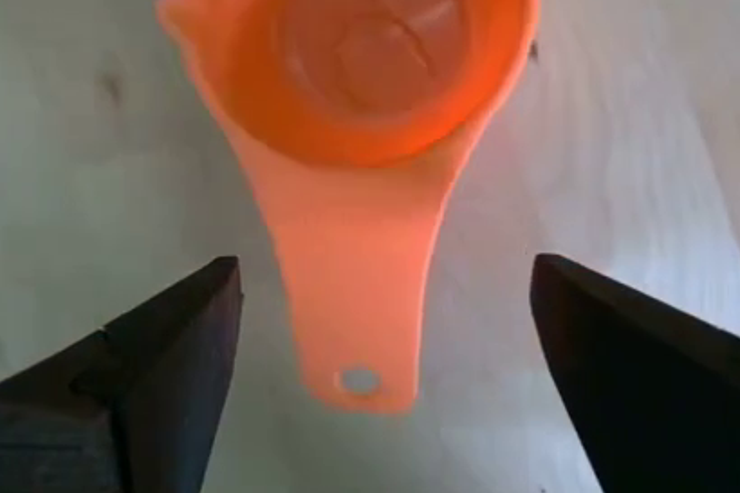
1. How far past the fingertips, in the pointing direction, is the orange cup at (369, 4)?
~7 cm
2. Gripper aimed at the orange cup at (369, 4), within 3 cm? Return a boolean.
False
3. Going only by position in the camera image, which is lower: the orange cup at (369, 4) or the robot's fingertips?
The robot's fingertips
